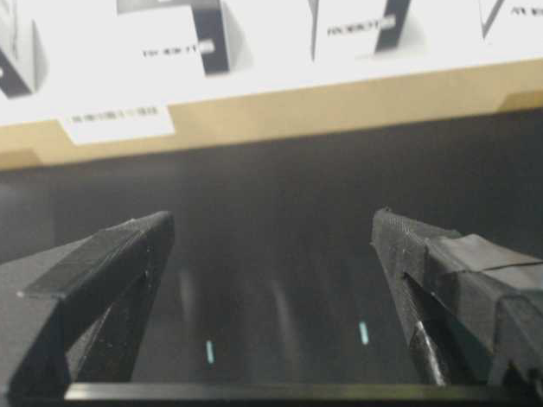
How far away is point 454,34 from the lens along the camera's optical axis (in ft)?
1.025

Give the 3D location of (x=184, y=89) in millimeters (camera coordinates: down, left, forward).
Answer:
(-63, 48, 313)

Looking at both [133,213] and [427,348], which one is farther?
[133,213]

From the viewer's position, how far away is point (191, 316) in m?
0.360

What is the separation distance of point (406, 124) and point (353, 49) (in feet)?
0.430

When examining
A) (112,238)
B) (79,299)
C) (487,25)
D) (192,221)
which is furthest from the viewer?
(192,221)

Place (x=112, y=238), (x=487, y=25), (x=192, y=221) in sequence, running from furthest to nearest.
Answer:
(x=192, y=221) > (x=487, y=25) > (x=112, y=238)

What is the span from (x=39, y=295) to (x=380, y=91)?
0.316 metres

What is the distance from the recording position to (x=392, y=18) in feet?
0.933

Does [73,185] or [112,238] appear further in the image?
[73,185]

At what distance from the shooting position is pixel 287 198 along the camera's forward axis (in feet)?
1.296

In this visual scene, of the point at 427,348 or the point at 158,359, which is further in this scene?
the point at 158,359

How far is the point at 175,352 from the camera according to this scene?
1.153 feet

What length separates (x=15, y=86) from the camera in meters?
0.296

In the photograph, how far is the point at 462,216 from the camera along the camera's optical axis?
0.390m

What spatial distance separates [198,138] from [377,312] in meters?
0.171

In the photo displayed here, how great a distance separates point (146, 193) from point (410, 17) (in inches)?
8.18

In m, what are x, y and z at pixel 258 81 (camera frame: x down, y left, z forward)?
(-0.068, 0.007, 0.316)

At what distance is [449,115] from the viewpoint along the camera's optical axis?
16.35 inches

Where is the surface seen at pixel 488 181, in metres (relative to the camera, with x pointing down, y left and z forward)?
(-0.015, -0.154, 0.400)

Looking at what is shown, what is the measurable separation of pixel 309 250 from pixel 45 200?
0.188 meters

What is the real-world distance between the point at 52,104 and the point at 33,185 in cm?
10.9

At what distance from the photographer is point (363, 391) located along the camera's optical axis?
0.244 ft
